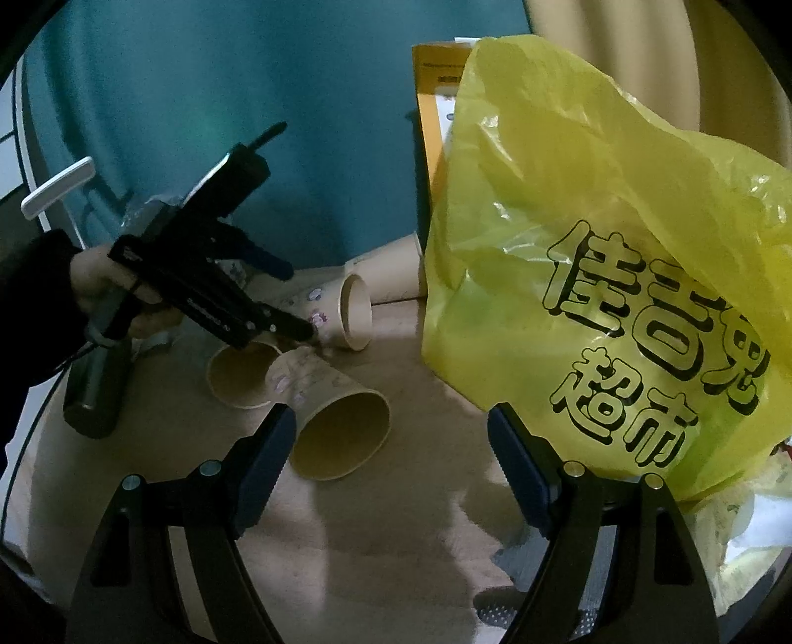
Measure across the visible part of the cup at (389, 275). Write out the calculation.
Physical size ≈ 5.8 cm
Edges: (378, 247), (400, 300)
Size in pixels = √((400 - 378)² + (300 - 247)²) = 57 px
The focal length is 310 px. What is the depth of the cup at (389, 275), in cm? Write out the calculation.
Depth = focal length · physical size / size in pixels = 310 · 5.8 / 57 = 31.5 cm
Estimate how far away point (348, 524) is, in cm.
16.7
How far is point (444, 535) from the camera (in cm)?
15.4
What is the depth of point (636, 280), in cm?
13.0
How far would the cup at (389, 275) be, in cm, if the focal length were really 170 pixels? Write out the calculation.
Depth = focal length · physical size / size in pixels = 170 · 5.8 / 57 = 17.3 cm
